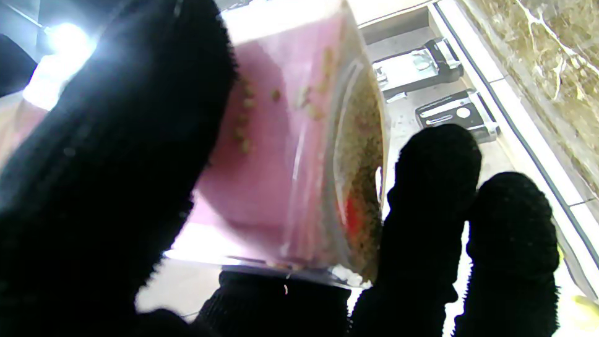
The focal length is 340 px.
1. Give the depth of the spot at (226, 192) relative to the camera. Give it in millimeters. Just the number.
77
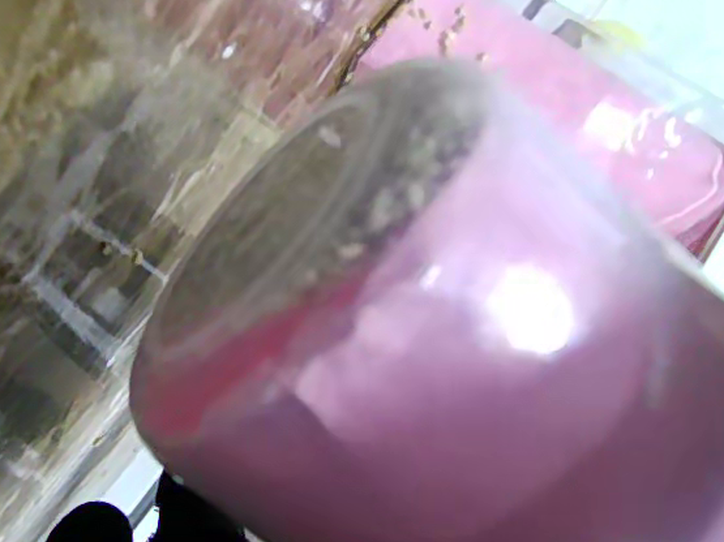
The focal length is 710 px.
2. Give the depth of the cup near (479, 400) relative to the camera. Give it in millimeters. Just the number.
81
